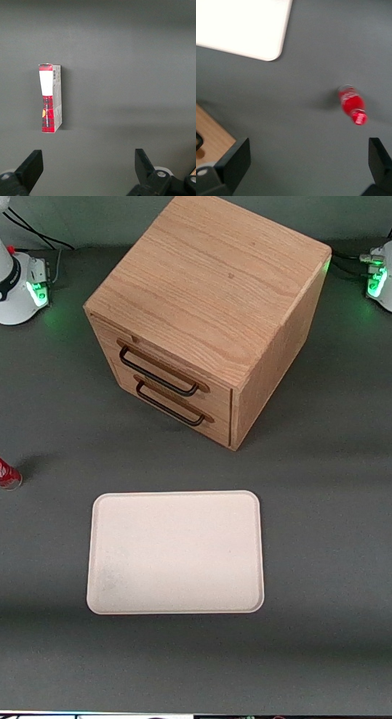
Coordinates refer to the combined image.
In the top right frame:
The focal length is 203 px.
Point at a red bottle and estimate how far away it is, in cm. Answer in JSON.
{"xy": [351, 103], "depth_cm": 44.9}
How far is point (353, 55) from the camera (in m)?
0.567
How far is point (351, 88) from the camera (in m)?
0.559
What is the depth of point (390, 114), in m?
0.595
